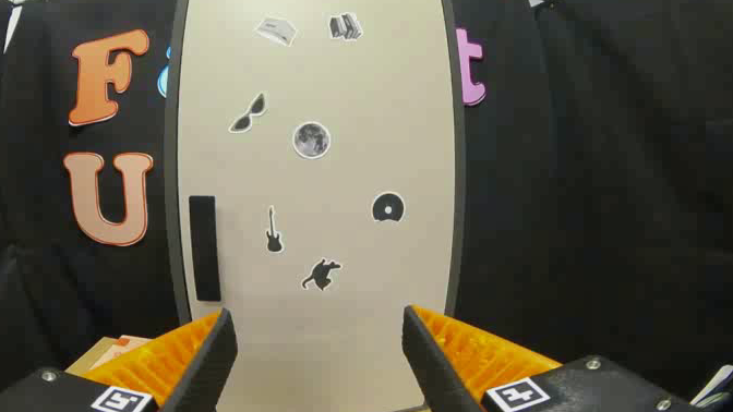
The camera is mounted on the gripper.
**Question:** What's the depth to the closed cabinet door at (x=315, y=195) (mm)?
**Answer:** 410

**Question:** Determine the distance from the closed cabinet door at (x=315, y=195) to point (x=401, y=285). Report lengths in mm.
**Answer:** 176

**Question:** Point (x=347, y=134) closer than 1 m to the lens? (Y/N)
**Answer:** Y

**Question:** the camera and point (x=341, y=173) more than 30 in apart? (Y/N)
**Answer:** N

